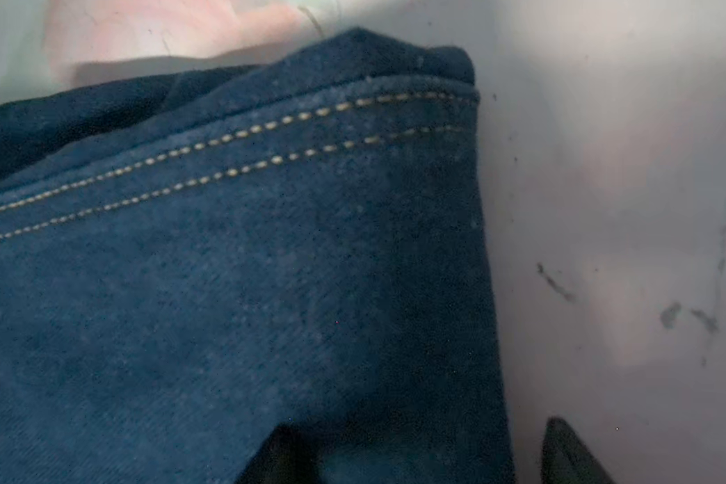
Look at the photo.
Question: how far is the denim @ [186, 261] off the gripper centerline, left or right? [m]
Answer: Left: 0.045 m.

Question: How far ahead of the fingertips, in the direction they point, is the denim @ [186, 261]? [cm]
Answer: Roughly 1.7 cm.

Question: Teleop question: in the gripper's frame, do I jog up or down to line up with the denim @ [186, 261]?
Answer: Up.

